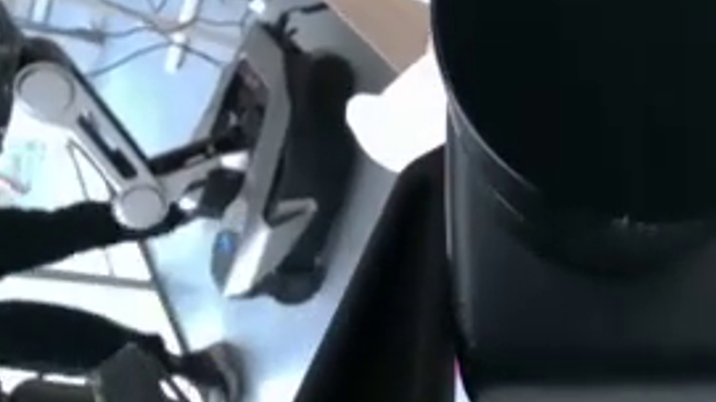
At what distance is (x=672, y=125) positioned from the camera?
2.44 inches

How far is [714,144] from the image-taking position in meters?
0.06

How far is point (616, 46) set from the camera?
2.47 inches

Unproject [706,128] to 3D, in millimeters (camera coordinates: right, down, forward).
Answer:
(26, -6, 62)

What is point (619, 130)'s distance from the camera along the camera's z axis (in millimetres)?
63

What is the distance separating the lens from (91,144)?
1.98 meters

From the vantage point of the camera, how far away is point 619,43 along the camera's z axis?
2.46 inches

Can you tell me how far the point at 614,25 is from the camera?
0.06m

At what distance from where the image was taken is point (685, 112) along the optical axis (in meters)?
0.06

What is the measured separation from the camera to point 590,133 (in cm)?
6.3
